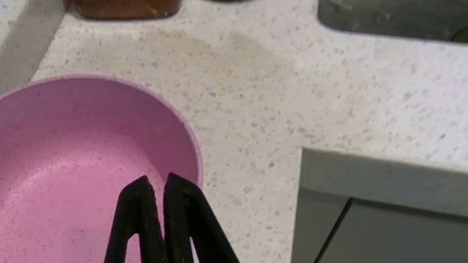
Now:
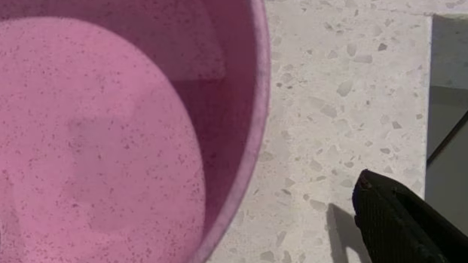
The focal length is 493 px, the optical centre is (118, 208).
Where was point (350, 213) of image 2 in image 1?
out of view
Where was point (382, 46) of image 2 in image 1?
[271, 164]
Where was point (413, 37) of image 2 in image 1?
[290, 160]
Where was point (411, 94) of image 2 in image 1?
[287, 194]
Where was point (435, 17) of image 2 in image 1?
[303, 149]
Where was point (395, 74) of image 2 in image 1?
[278, 181]
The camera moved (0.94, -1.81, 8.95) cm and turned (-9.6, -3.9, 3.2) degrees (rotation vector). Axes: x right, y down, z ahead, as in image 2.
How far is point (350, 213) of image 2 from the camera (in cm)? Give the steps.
In image 1: out of view, so can't triangulate
Estimated depth ≈ 15.0 cm
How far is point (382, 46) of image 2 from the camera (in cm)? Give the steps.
In image 1: (271, 164)
Lens distortion: small
Without the rotation = (271, 164) rotated by (9.6, 3.9, -3.2) degrees = (309, 66)
Parallax in x = 309 − 382 = -73 px
Pixels from centre = 309 − 118 = 191 px
Depth = (focal length × move right − pixels from centre × move ahead) / parallax = (493 × 0.94 − 191 × 8.95) / (-73) = (463.42 − 1709.45) / (-73) = -1246.03 / (-73) = 17.1 cm
